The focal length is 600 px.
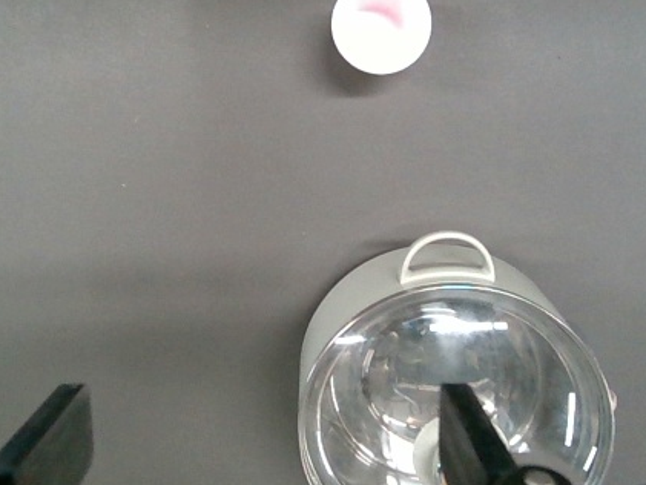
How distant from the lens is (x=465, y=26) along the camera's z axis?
53.3 centimetres

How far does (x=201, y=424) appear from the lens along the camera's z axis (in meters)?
0.62

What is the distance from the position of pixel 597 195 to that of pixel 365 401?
11.46 inches

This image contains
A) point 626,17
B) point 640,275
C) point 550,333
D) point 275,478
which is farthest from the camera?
point 275,478

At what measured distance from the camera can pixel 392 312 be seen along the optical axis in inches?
18.21

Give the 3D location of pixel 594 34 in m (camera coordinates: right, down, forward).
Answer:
(0.245, -0.188, 0.534)

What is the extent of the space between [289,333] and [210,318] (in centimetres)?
8.0

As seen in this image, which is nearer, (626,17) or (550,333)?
(550,333)

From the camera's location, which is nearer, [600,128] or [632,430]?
[600,128]

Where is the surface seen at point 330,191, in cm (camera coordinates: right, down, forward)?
(0.7, -5.0, 56.7)

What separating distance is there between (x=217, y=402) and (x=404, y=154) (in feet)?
1.03

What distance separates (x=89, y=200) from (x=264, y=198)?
17.3 centimetres

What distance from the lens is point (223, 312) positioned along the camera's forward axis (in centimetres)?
59.5

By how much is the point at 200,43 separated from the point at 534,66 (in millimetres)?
309

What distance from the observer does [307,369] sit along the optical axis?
493mm

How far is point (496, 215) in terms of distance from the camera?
22.52 inches

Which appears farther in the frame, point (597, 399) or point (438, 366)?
point (438, 366)

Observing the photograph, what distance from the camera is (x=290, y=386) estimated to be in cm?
61.3

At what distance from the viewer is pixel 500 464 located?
12.0 cm

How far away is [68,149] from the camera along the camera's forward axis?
55.9 cm

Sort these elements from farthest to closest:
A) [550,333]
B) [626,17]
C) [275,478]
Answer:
1. [275,478]
2. [626,17]
3. [550,333]

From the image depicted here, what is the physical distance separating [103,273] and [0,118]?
0.18 metres

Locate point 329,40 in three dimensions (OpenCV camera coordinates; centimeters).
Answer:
(0.6, -18.6, 53.6)
